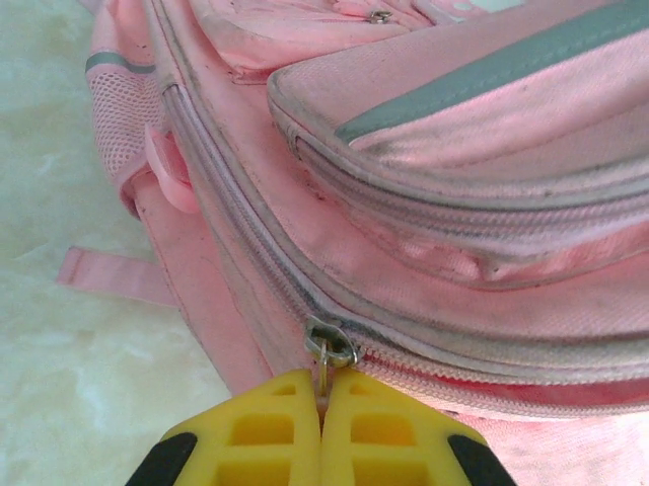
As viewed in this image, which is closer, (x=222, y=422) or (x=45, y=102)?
(x=222, y=422)

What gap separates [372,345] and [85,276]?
23.6cm

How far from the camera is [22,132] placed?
28.1 centimetres

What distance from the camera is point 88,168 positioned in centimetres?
28.3

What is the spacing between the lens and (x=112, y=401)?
9.52 inches

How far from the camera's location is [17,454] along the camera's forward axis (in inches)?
8.89

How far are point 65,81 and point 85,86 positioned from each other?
0.015 meters

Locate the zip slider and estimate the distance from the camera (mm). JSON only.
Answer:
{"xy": [332, 342], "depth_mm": 91}

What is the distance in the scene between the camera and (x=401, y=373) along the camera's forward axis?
9.4 cm

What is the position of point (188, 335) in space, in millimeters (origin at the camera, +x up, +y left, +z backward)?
(-59, 85, -262)

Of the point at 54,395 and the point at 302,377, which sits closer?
the point at 302,377

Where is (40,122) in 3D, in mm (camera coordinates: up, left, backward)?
(90, 201, -286)

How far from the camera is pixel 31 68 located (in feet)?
0.973

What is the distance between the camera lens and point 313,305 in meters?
0.099

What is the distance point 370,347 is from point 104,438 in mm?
219

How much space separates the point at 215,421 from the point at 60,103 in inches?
12.38

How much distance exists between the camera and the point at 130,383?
9.70 inches

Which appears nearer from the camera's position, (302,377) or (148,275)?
(302,377)
